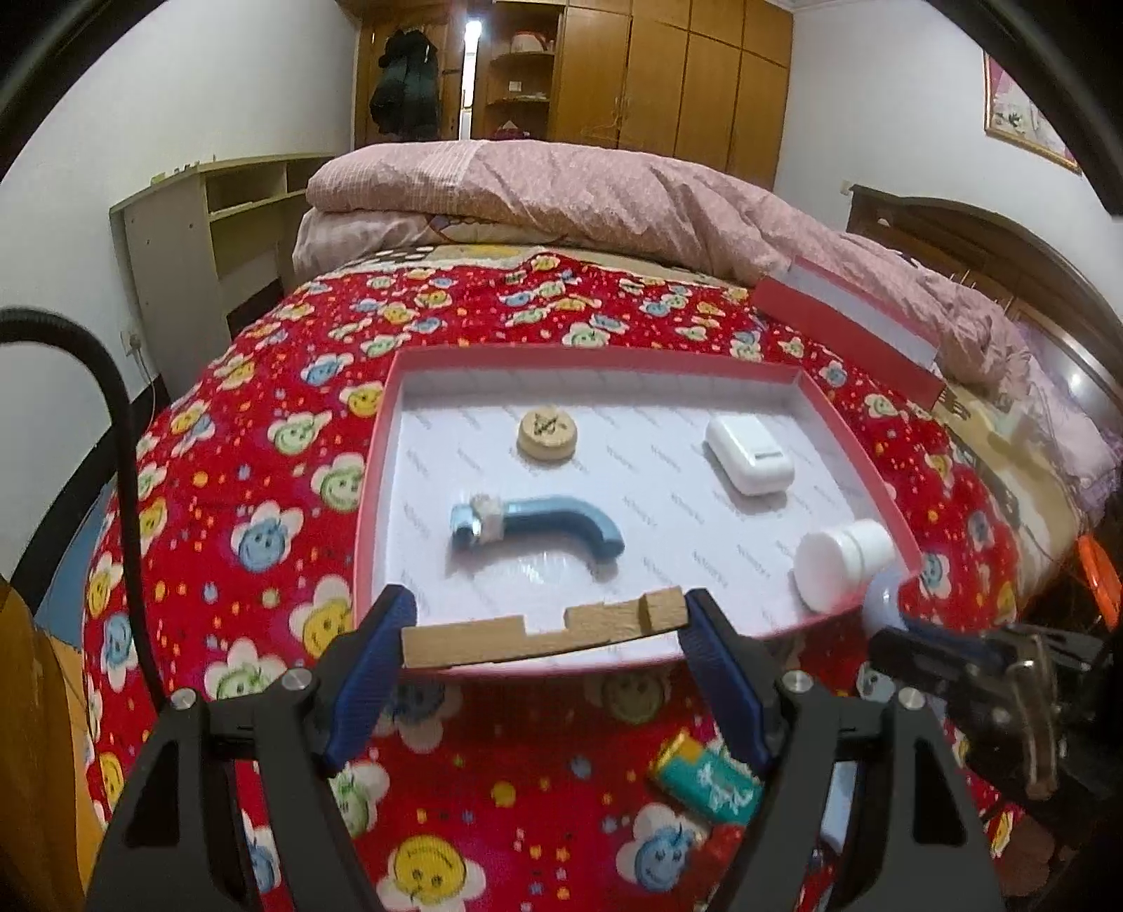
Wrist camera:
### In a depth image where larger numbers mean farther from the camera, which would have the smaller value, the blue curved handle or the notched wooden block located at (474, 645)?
the notched wooden block

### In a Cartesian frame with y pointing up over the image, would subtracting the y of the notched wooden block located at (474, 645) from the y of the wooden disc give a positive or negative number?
positive

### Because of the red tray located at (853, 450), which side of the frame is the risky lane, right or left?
right

